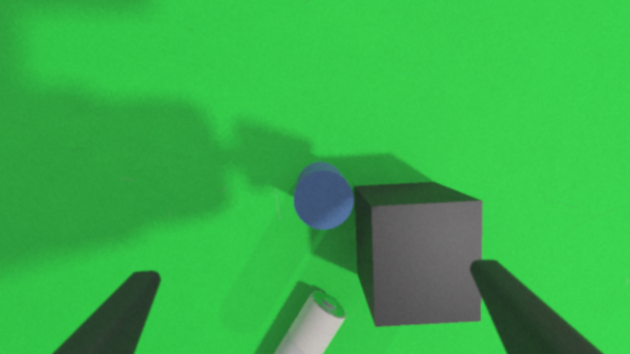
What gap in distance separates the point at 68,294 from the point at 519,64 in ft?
0.873

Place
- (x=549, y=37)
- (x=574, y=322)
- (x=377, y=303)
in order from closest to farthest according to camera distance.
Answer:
1. (x=377, y=303)
2. (x=549, y=37)
3. (x=574, y=322)

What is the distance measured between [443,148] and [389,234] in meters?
0.070

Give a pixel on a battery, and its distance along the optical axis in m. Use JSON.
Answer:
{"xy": [311, 330], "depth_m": 0.165}

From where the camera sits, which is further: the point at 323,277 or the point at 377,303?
the point at 323,277

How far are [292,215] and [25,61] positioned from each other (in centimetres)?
15.3

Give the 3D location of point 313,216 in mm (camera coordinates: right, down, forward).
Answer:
(0, 16, 137)

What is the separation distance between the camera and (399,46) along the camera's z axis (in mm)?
167

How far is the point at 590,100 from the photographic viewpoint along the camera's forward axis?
0.173 metres

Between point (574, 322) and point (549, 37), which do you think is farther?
point (574, 322)

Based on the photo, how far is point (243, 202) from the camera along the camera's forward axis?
0.579ft

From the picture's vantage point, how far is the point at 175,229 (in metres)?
0.178

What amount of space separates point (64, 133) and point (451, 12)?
0.204m

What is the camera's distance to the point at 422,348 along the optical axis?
0.189m

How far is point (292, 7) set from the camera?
16.4 centimetres

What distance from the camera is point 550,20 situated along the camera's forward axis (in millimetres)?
167

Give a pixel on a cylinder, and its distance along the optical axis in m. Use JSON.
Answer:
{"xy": [322, 197], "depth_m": 0.136}

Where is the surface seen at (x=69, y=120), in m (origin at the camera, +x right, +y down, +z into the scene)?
(-0.125, -0.028, 0.169)

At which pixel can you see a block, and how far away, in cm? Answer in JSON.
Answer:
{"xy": [418, 253], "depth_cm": 13.0}

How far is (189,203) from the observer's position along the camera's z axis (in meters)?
0.176
